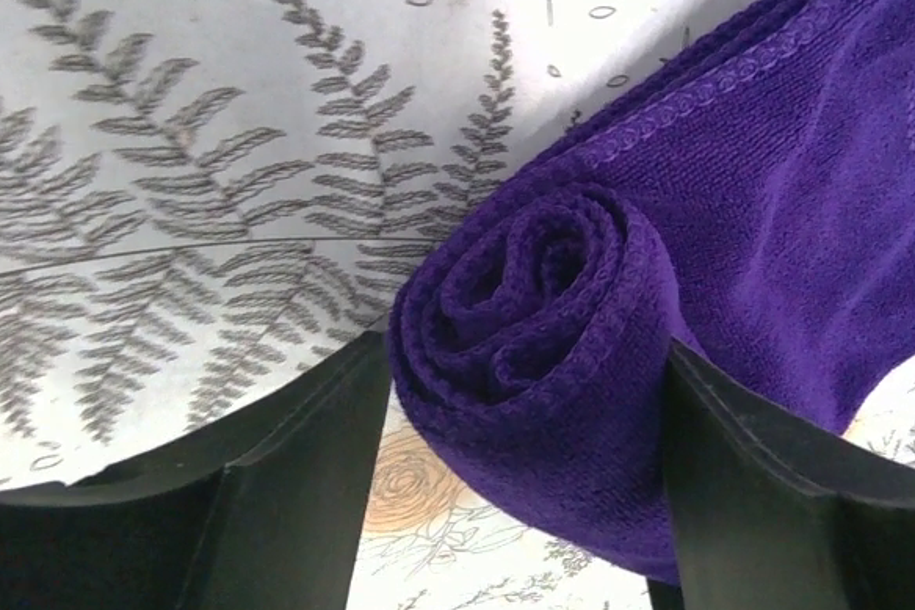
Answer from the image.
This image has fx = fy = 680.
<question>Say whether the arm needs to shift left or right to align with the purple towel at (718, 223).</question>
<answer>Right.</answer>
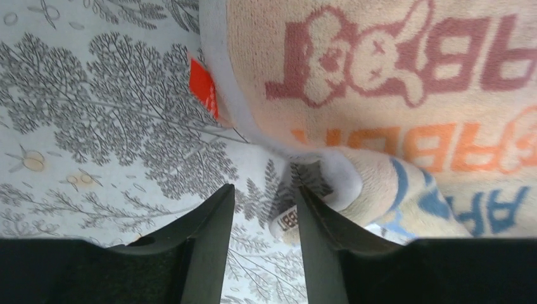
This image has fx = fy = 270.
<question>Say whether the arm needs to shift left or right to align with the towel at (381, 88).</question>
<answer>Right.</answer>
